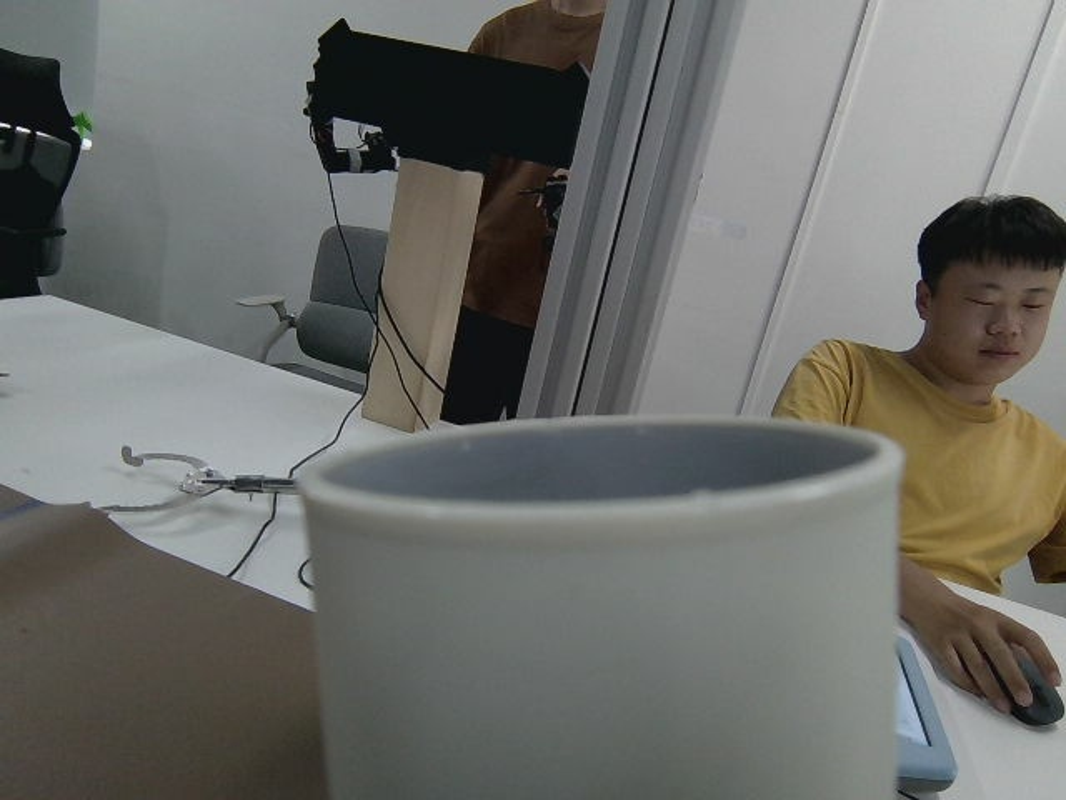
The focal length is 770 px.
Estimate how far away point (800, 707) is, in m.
0.113
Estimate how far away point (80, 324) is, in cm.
133.7
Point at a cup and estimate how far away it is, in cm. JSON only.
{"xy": [587, 607], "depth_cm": 10.3}
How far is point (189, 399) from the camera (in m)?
1.119
